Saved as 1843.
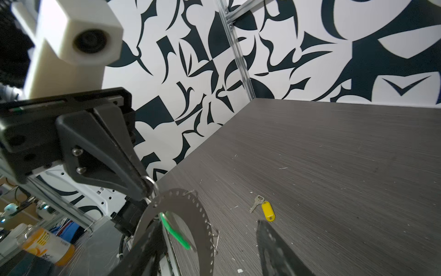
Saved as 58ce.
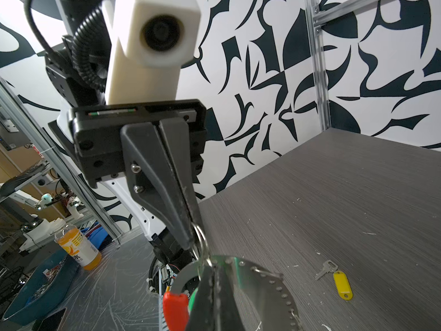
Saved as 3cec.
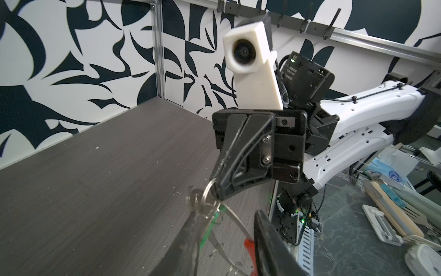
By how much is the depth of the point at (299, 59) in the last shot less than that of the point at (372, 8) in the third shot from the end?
21 cm
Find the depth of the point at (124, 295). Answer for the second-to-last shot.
About 52 cm
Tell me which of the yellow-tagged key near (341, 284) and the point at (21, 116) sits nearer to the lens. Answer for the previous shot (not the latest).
The yellow-tagged key near (341, 284)
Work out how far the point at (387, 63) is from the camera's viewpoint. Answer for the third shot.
About 47 cm
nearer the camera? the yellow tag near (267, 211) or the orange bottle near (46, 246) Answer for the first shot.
The yellow tag
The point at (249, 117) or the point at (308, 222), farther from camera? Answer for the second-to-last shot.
The point at (249, 117)
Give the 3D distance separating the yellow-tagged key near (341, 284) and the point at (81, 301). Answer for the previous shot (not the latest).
About 70 cm
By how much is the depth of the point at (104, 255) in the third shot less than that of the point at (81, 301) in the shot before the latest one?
22 cm
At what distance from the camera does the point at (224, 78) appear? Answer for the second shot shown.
About 71 cm
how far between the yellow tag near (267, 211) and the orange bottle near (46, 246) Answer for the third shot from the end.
About 77 cm
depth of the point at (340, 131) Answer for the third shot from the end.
About 46 cm
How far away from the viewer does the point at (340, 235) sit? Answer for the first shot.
About 29 cm
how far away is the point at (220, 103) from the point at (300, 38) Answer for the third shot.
About 41 cm
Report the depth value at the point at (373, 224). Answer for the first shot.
About 28 cm
